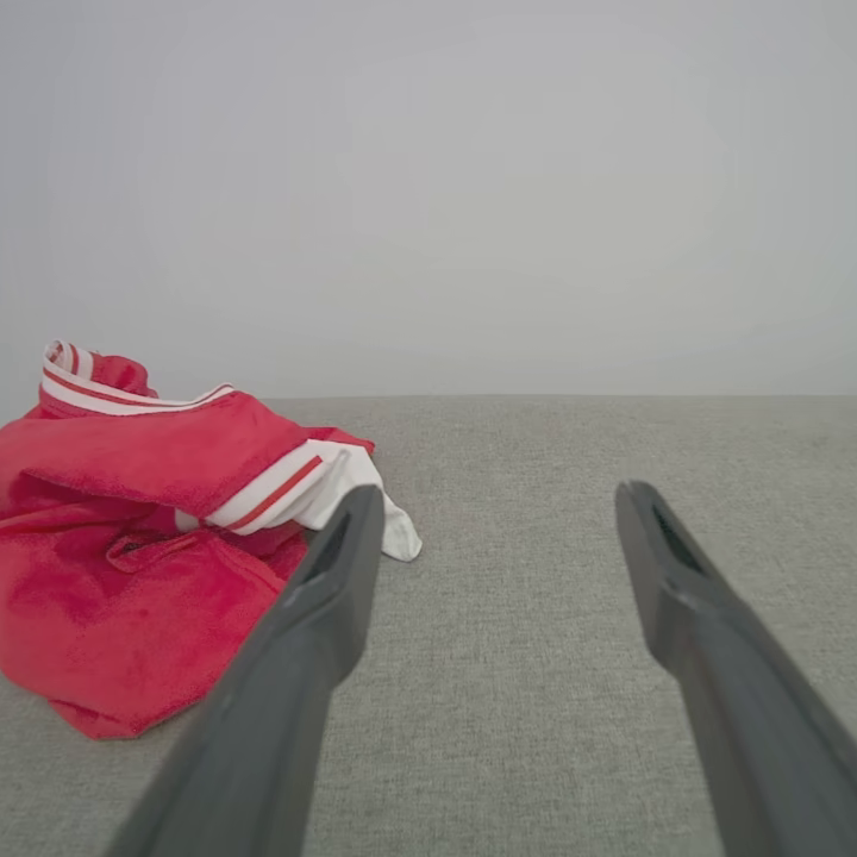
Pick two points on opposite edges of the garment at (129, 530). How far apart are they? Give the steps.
Physical span ~ 14.6 cm
Edges: (17, 683), (233, 391)
Span in the image = sqrt((233 - 17)**2 + (683 - 391)**2) = 363 px
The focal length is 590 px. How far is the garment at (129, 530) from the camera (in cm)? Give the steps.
Depth = focal length * physical span / span in the image = 590 * 14.6 / 363 = 23.7 cm
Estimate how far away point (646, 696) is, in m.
0.228
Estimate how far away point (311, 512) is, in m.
0.271
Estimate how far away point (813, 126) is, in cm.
52.9
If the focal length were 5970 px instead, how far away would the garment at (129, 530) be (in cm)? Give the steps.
Depth = focal length * physical span / span in the image = 5970 * 14.6 / 363 = 240.1 cm
